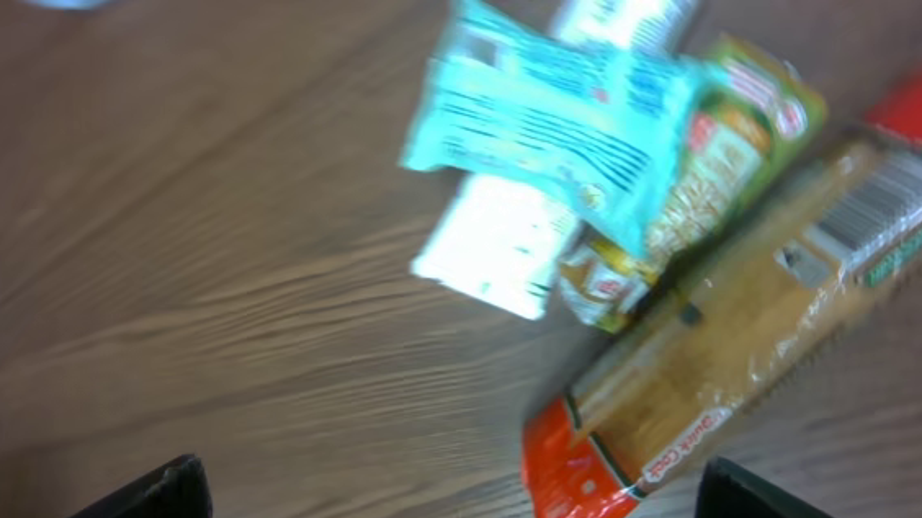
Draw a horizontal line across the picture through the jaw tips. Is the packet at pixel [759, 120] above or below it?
Above.

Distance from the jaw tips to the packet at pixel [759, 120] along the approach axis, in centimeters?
15.8cm.

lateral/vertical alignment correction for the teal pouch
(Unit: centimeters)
4.5cm to the right; 4.5cm up.

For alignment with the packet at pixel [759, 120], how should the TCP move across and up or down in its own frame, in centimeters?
12.7cm to the right; 4.5cm up.

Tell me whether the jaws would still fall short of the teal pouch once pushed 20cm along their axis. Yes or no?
No.

